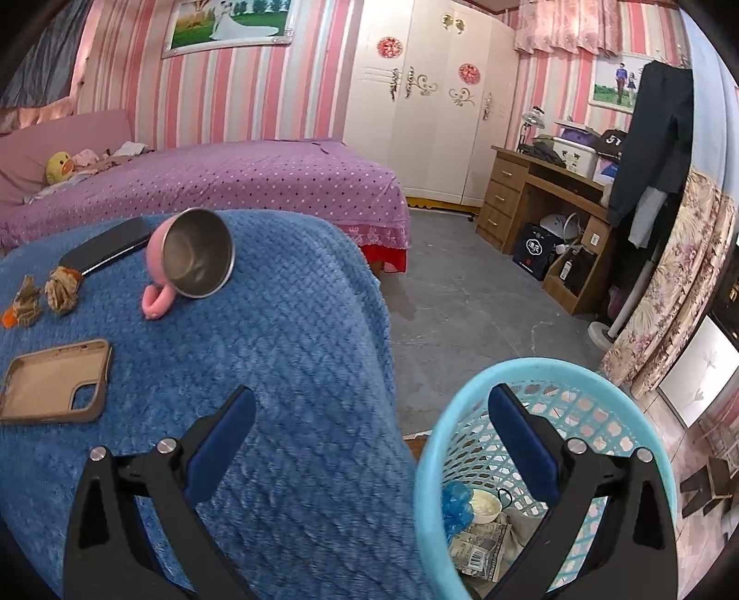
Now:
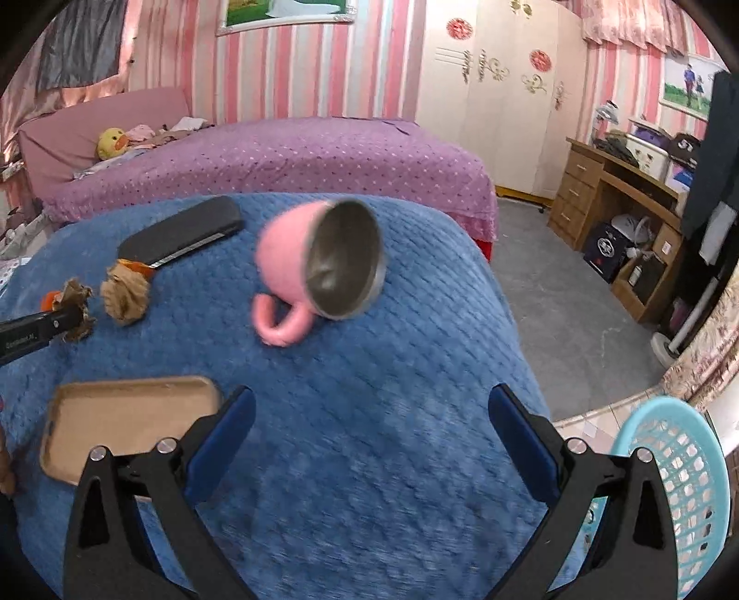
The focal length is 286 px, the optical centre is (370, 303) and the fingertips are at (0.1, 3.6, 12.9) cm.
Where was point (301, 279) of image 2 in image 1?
[163, 268]
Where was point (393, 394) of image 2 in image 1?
[216, 343]
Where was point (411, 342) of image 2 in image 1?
[238, 309]
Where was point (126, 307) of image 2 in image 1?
[62, 301]
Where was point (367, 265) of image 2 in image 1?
[224, 259]
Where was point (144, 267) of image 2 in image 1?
[76, 273]
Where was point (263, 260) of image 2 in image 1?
[148, 259]
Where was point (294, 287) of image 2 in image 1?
[161, 275]
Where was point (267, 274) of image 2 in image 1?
[150, 269]
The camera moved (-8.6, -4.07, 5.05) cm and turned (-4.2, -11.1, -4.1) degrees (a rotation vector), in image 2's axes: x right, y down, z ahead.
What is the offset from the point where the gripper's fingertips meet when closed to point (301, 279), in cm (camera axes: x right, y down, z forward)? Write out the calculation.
Same point in image 1: (163, 268)
Lens distortion: too large to triangulate
Estimated depth ≈ 15.6 cm
Right of the camera = (x - centre x) · depth / focal length = (301 - 370) · 15.6 / 286 = -3.8 cm
Down from the camera = (y - centre y) · depth / focal length = (279 - 303) · 15.6 / 286 = -1.3 cm
From the fingertips = (right, down, depth) - fingertips = (-3.8, -1.3, 15.6) - (0.1, 3.6, 12.9) = (-3.9, -4.9, 2.7) cm
Between the fingers? no
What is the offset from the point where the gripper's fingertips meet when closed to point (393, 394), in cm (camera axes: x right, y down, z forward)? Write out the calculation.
Same point in image 1: (216, 343)
Lens distortion: too large to triangulate
Estimated depth ≈ 15.0 cm
Right of the camera ≈ 1.3 cm
Down from the camera ≈ 5.0 cm
From the fingertips = (right, down, depth) - fingertips = (1.3, 5.0, 15.0) - (0.1, 3.6, 12.9) = (1.2, 1.4, 2.1) cm
Between the fingers? no
